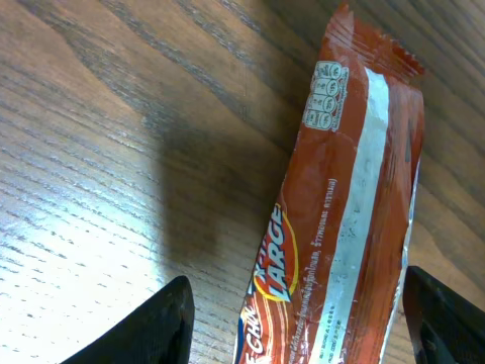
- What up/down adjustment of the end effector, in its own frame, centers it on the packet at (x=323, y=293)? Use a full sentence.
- In the gripper's frame, the packet at (x=323, y=293) sits relative to its pointing line, up or down, at 0.009m up.
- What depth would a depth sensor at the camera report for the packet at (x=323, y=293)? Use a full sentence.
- Looking through the camera, the packet at (x=323, y=293) is about 0.084m away.
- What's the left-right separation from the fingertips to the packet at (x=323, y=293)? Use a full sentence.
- Lining my fingers up with the packet at (x=323, y=293) takes a sideways move of 0.009m right.
